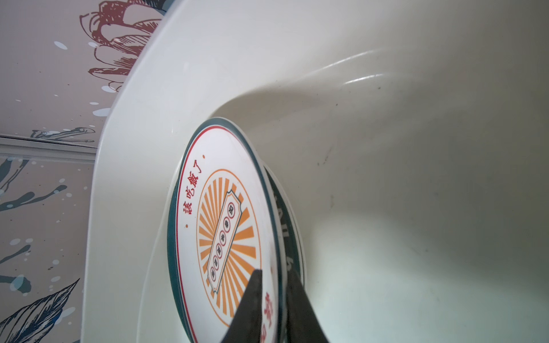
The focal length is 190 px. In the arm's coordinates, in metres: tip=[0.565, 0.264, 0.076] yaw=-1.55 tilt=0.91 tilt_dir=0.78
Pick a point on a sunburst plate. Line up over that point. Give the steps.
Sunburst plate: pixel (229, 226)
Spot straight below the gripper: (317, 256)
Gap right in the picture ≈ -0.063 m
Gap up in the picture ≈ 0.016 m
Picture right, in the arm's axes = (cos(yaw), sin(yaw)) = (cos(-1.55), sin(-1.55)) = (0.021, -1.000)
Picture up, in the arm's axes = (-sin(yaw), cos(yaw)) = (1.000, 0.021)
Move = gap right × picture right + gap up × picture up = -0.063 × (0.021, -1.000) + 0.016 × (1.000, 0.021) = (0.015, 0.063) m
Goal = tip + move = (0.565, 0.264) + (0.015, 0.063) = (0.580, 0.327) m
Distance to move = √(0.015² + 0.063²) = 0.065 m
Lined up already (within 0.02 m)? 0.065 ≥ 0.02, so no
